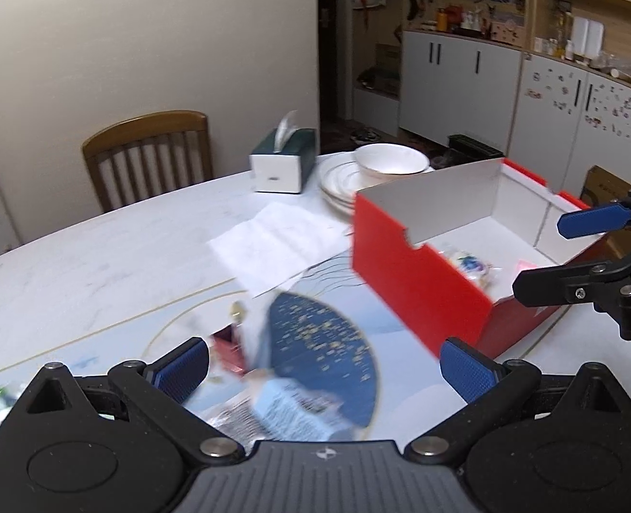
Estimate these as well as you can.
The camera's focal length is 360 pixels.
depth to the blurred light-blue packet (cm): 24
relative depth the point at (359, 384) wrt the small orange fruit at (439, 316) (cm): not found
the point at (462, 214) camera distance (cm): 51
